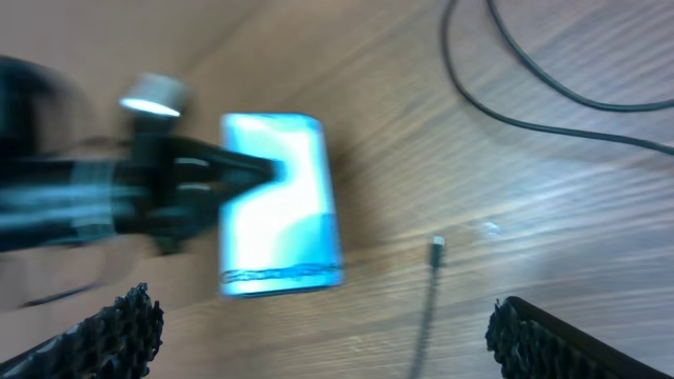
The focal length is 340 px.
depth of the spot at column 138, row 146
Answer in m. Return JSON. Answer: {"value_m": 0.228}
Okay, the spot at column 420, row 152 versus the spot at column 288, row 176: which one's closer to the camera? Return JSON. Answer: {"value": "spot at column 288, row 176"}
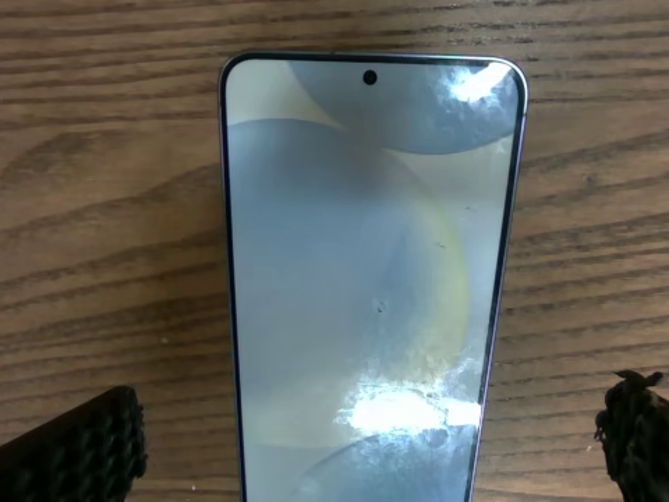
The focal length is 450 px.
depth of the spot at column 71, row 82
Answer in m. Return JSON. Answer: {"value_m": 0.125}
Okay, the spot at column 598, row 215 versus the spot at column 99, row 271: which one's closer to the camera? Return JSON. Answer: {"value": "spot at column 598, row 215"}
